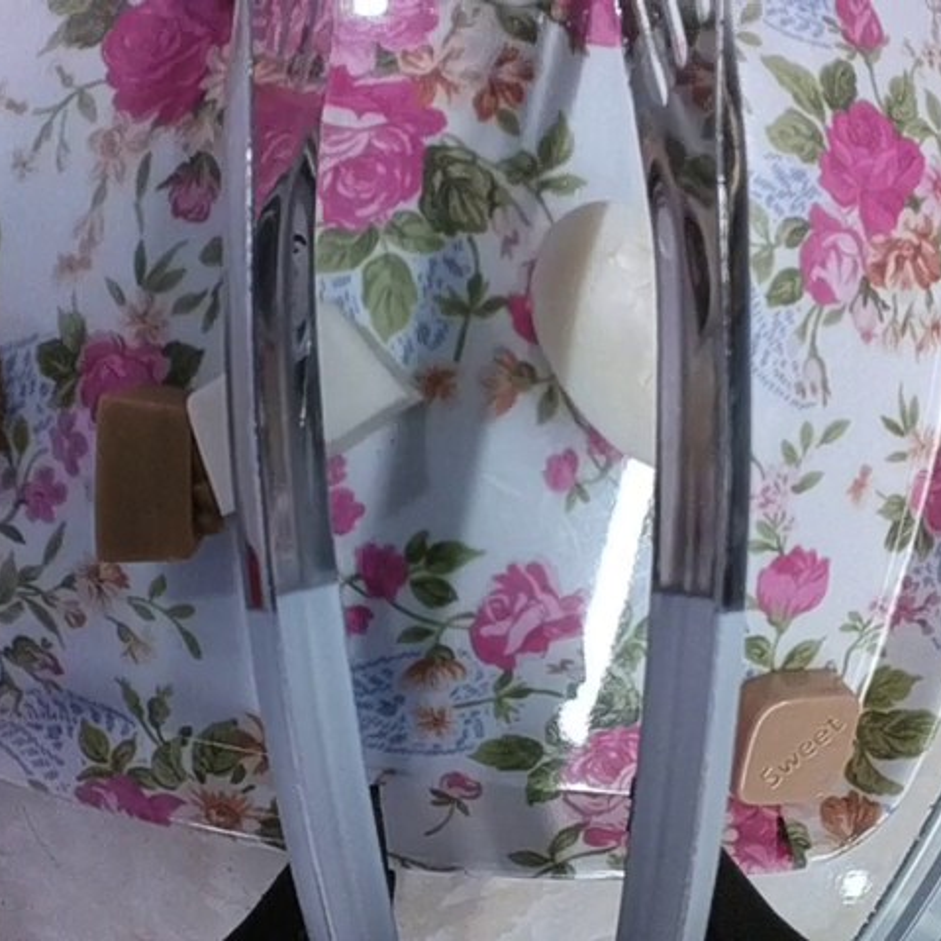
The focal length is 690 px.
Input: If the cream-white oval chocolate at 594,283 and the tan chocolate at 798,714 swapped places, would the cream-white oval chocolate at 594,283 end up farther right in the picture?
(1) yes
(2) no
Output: (1)
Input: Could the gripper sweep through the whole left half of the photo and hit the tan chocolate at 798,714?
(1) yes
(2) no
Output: (2)
